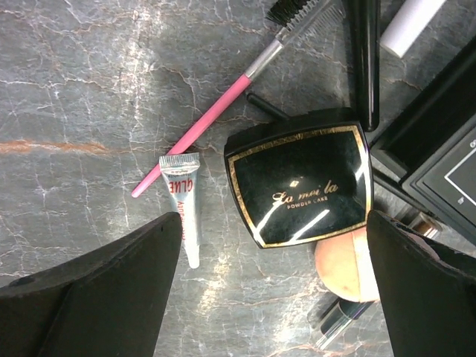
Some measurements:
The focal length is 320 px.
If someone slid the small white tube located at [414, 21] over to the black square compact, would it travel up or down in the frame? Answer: down
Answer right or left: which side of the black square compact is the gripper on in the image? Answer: left
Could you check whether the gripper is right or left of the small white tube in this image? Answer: left
